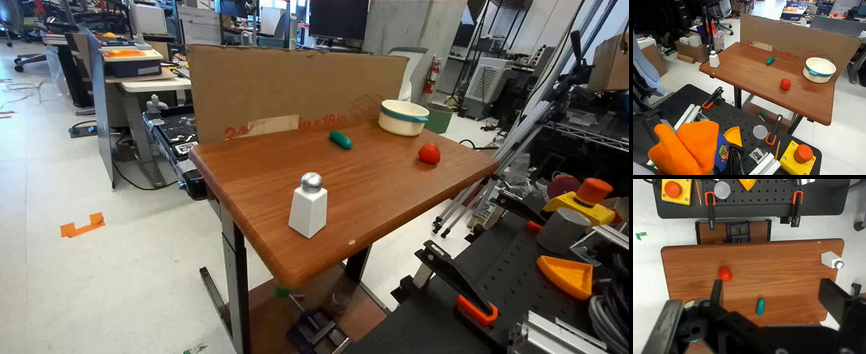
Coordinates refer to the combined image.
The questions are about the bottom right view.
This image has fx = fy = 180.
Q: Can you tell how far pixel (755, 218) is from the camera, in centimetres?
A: 132.1 cm.
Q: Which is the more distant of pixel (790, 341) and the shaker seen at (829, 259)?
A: The shaker seen at (829, 259).
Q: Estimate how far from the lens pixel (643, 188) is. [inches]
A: 41.8 in.
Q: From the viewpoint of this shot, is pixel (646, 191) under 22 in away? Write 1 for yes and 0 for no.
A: 0
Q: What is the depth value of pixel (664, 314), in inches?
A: 3.9 in.
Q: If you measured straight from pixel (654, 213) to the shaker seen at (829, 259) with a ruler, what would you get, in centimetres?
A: 107.8 cm.
